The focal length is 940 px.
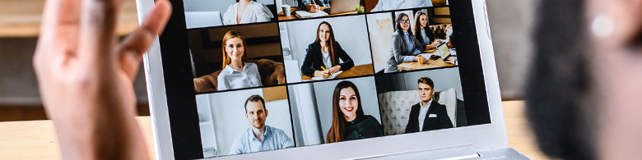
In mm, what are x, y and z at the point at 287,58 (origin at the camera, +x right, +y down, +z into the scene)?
(-31, -20, 890)

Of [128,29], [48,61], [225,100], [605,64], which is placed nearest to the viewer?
[605,64]

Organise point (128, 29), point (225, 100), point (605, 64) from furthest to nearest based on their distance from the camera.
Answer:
point (128, 29)
point (225, 100)
point (605, 64)

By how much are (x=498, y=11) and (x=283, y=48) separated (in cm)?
207

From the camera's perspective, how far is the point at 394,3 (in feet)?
3.02

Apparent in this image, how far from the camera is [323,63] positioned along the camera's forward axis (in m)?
0.90

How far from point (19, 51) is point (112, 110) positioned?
2.50 m

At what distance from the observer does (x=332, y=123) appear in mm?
902

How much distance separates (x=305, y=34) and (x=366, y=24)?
0.20 feet

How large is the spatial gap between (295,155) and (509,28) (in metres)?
2.12

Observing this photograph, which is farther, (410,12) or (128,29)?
(128,29)

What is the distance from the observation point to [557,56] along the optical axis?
30cm

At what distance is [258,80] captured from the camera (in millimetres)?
885

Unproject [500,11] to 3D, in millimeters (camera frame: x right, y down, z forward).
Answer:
(549, -212, 2870)

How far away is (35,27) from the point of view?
2.18 meters

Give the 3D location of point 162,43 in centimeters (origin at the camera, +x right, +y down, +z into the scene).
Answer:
(-15, -3, 87)

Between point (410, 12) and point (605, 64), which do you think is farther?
point (410, 12)

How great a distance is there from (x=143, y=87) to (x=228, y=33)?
204 centimetres

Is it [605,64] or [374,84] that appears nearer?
[605,64]

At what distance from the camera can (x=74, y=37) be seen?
51cm

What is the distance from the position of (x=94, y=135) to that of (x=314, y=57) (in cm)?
42

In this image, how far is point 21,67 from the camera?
2.88 m

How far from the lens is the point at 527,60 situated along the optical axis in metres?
0.32
